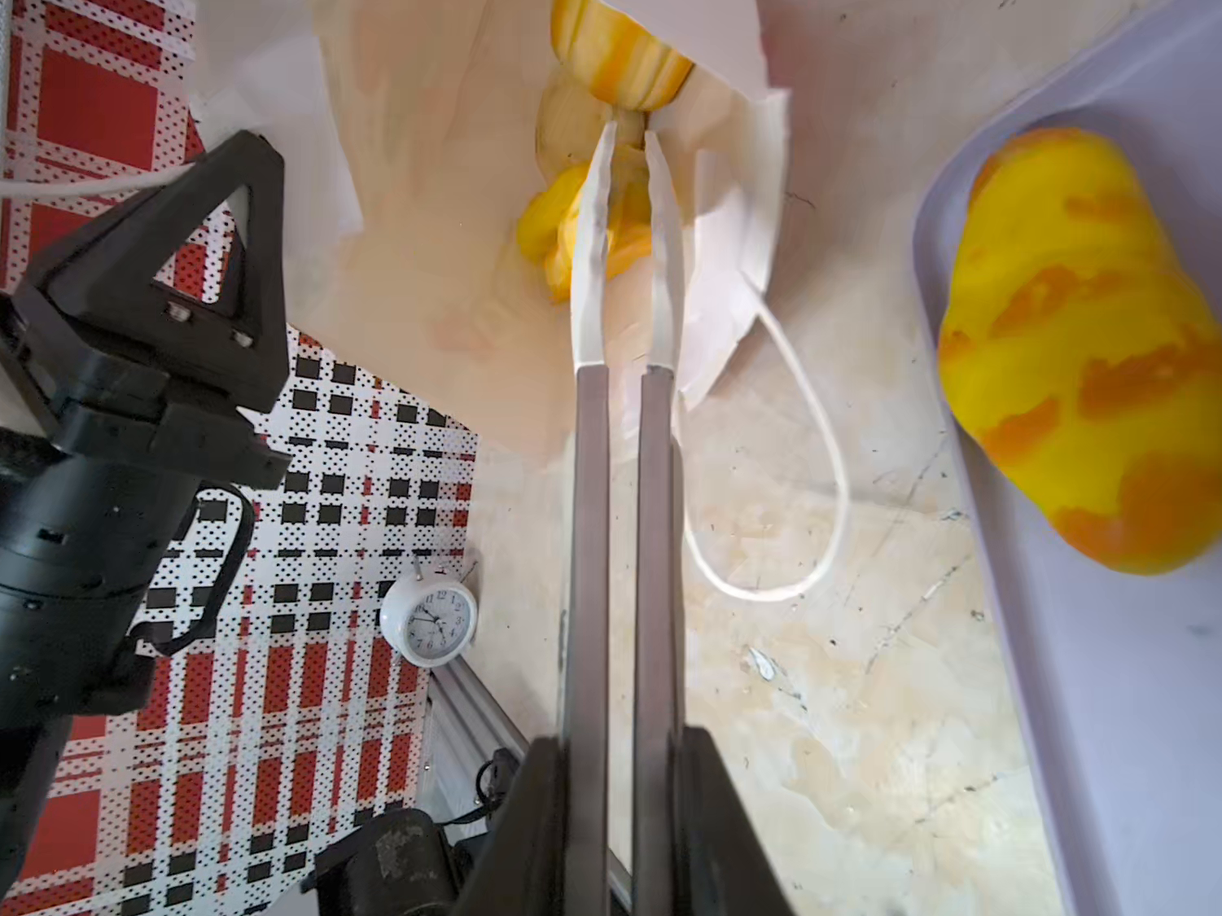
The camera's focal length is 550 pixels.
Of the yellow bread and the yellow croissant, the more distant from the viewpoint is the yellow bread.
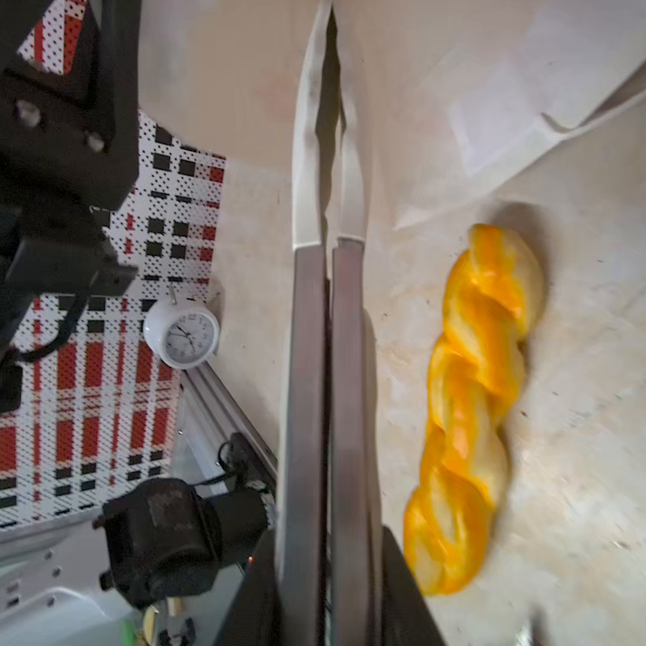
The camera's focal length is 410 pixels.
Of the white alarm clock and the twisted braid, the more distant from the viewpoint is the white alarm clock.
